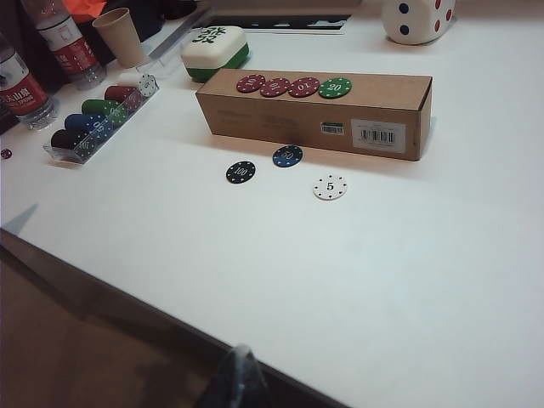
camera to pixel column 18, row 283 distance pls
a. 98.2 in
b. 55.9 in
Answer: b.
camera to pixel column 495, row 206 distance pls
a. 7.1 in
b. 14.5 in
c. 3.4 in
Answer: b.
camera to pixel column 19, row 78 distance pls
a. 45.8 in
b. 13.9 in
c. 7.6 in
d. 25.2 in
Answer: d.
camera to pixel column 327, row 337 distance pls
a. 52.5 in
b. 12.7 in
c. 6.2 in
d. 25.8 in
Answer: b.
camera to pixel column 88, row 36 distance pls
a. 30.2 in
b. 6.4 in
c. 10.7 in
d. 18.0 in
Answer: a.
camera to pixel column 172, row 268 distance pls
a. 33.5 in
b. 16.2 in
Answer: b.
